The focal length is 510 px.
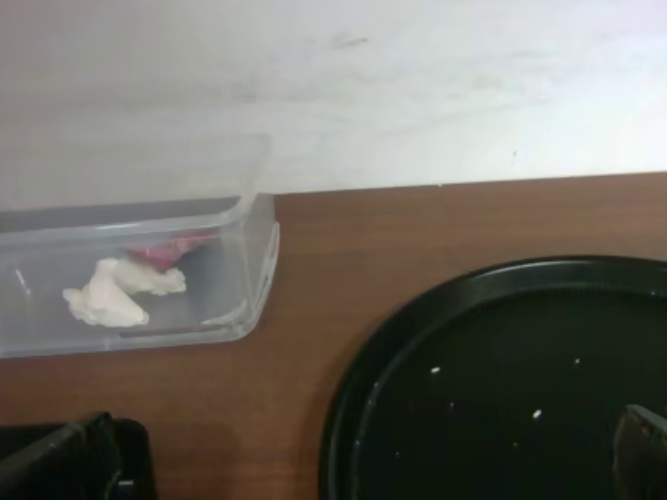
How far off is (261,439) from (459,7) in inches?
17.76

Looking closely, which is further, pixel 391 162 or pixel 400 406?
pixel 391 162

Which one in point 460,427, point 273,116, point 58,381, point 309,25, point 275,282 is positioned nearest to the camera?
point 460,427

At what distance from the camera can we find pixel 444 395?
0.32 metres

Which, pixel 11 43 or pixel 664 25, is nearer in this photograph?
pixel 664 25

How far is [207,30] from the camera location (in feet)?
1.80

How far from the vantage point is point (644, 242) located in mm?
454

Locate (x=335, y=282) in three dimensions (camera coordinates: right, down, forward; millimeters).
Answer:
(2, 29, 452)

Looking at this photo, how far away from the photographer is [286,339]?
39.1 cm

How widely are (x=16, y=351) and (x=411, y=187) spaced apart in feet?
1.41

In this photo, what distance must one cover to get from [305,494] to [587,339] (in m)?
0.22

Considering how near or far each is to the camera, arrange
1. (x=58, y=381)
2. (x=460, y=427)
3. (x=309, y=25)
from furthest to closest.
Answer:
(x=309, y=25) → (x=58, y=381) → (x=460, y=427)

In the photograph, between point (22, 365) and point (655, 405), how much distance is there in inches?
17.46

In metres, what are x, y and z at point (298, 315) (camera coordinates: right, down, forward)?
(-0.027, 0.054, 0.416)

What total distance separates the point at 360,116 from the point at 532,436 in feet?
1.32

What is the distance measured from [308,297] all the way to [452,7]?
0.33 meters

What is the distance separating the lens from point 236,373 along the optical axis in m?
0.36

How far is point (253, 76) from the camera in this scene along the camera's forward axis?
22.39 inches

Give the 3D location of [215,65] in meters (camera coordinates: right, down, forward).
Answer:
(-0.127, -0.201, 0.566)

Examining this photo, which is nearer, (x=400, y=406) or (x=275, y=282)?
(x=400, y=406)

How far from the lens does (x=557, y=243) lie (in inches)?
18.41

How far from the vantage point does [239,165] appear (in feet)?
2.04

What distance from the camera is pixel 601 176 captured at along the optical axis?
0.59 m
